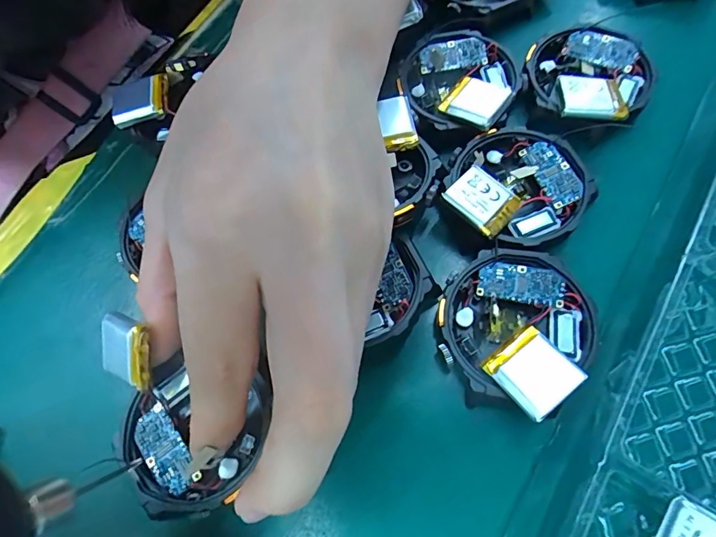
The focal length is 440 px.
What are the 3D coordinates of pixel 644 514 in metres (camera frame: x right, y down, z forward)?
(0.079, 0.068, 0.122)

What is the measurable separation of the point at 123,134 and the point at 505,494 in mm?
206

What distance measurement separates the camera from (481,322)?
0.487 feet

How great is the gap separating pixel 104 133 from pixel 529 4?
7.96 inches

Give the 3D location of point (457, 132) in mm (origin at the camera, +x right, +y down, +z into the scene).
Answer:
(39, -54, 171)

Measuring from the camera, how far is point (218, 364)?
10.7 cm

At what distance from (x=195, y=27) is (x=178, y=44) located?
15mm

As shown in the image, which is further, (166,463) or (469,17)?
(469,17)

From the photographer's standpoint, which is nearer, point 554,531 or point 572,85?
point 554,531

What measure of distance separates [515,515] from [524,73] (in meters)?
0.163

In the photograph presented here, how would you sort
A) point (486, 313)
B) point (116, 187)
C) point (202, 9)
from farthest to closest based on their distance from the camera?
1. point (202, 9)
2. point (116, 187)
3. point (486, 313)

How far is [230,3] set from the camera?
0.723ft

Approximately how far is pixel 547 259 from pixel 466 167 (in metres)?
0.045

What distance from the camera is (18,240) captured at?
178 millimetres

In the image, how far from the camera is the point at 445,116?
0.174 m

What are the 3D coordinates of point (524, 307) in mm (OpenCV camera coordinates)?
(56, 13, 147)

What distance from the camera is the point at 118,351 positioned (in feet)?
0.455

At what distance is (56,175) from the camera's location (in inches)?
7.40

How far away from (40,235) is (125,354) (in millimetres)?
83

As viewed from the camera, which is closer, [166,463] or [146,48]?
[166,463]

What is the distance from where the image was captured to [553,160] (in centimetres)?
16.2

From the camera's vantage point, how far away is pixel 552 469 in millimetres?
131

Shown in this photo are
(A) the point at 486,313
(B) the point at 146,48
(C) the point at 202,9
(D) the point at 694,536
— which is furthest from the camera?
(B) the point at 146,48
